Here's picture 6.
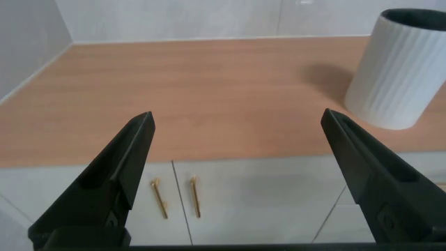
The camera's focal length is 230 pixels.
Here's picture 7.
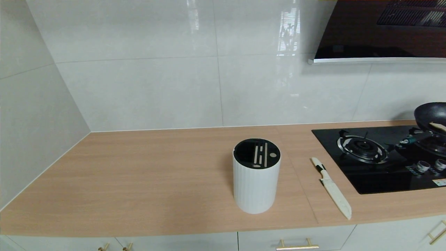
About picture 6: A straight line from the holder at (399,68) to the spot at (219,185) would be 39.4 cm long.
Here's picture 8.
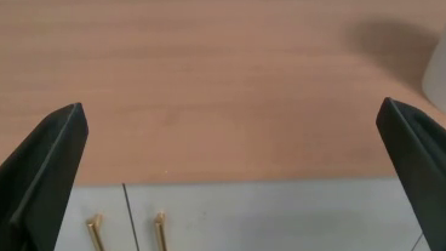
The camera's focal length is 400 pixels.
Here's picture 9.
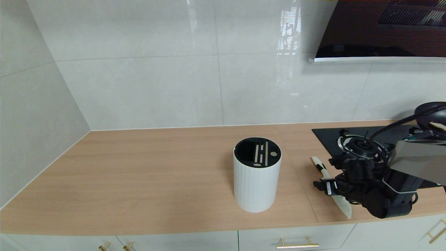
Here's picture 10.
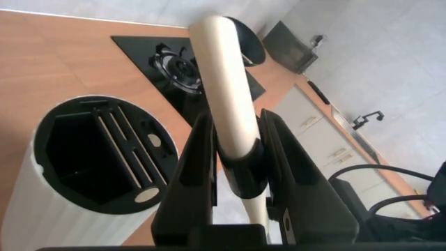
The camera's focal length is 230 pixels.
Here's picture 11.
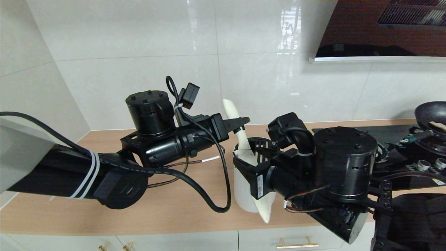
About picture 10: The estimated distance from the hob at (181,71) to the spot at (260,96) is 45.3 cm.
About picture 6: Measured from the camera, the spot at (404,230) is 7.1 cm away.
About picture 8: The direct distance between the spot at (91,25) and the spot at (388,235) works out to 56.8 cm.
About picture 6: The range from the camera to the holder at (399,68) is 38.8 cm.
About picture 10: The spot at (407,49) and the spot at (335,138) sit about 83.7 cm from each other.
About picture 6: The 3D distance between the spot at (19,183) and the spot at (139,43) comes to 59.8 cm.
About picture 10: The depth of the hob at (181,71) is 77.9 cm.
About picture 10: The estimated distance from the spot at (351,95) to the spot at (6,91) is 212.3 cm.
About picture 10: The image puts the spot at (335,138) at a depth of 177.5 cm.
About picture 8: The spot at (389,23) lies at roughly 70.3 cm from the camera.
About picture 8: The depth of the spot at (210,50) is 60.9 cm.
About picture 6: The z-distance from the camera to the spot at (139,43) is 84.5 cm.
